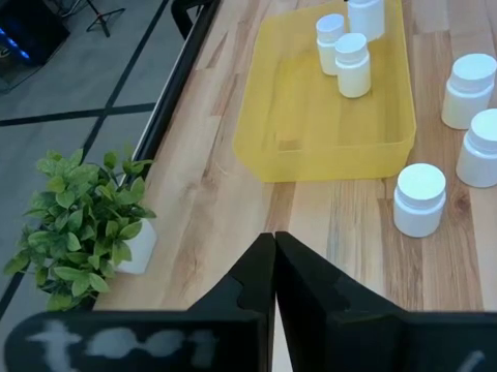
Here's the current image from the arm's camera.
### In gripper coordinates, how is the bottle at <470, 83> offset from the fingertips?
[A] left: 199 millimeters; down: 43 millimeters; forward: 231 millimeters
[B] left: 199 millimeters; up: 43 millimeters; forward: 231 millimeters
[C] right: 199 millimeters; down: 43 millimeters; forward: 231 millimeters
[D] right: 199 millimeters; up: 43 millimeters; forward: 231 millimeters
D

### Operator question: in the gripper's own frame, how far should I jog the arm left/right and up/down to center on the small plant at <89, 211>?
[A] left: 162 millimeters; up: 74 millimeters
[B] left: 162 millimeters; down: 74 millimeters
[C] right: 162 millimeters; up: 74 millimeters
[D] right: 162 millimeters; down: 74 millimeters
B

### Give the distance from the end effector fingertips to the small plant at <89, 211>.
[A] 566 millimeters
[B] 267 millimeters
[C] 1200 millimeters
B

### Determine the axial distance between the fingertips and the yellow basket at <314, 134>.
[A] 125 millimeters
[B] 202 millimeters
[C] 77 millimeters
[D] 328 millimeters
D

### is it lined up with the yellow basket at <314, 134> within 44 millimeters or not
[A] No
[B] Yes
A

